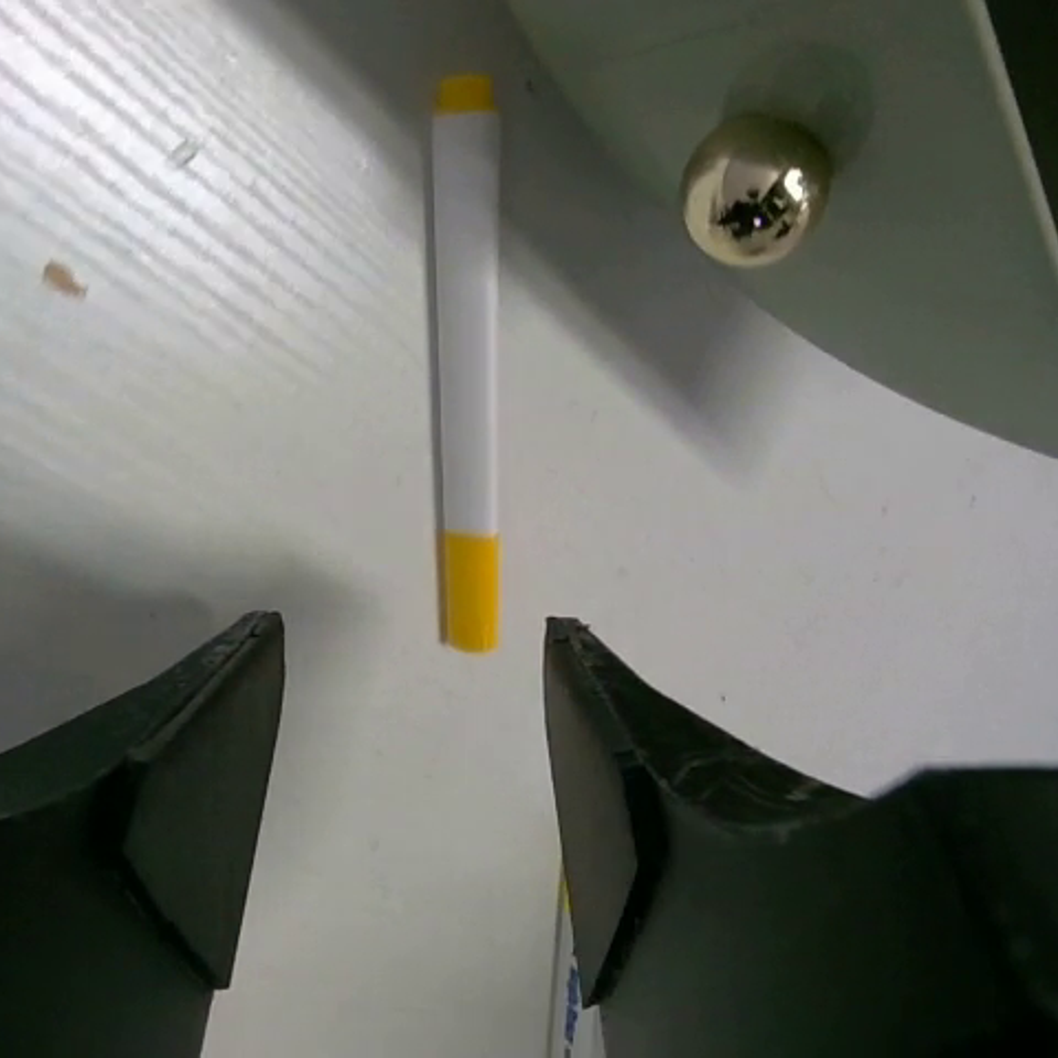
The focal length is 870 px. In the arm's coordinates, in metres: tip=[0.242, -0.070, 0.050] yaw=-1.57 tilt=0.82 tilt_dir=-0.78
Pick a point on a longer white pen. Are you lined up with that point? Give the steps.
Longer white pen: at (466, 115)
Going straight down, the gripper lands at: (299, 566)
Gap right in the image ~ 0.034 m
Gap up in the image ~ 0.086 m
Image right, in the arm's axes = (cos(yaw), sin(yaw)) = (cos(-1.57), sin(-1.57)) = (0.001, -1.000)
Image up, in the arm's axes = (-sin(yaw), cos(yaw)) = (1.000, 0.001)
Move = gap right * image right + gap up * image up = 0.034 * (0.001, -1.000) + 0.086 * (1.000, 0.001) = (0.086, -0.034) m
New position = tip + move = (0.242, -0.070) + (0.086, -0.034) = (0.328, -0.104) m
Length of the move = sqrt(0.086**2 + (-0.034)**2) = 0.092 m
Lined up (within 0.02 m)? 0.092 >= 0.02, so no
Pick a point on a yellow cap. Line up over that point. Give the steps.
Yellow cap: at (470, 556)
Going straight down, the gripper lands at: (299, 566)
Gap right in the image ~ 0.038 m
Gap up in the image ~ -0.004 m
Image right, in the arm's axes = (cos(yaw), sin(yaw)) = (cos(-1.57), sin(-1.57)) = (0.001, -1.000)
Image up, in the arm's axes = (-sin(yaw), cos(yaw)) = (1.000, 0.001)
Move = gap right * image right + gap up * image up = 0.038 * (0.001, -1.000) + (-0.004) * (1.000, 0.001) = (-0.004, -0.038) m
New position = tip + move = (0.242, -0.070) + (-0.004, -0.038) = (0.238, -0.108) m
Length of the move = sqrt((-0.004)**2 + (-0.038)**2) = 0.038 m
Lined up before the move (within 0.02 m)? 0.038 >= 0.02, so no
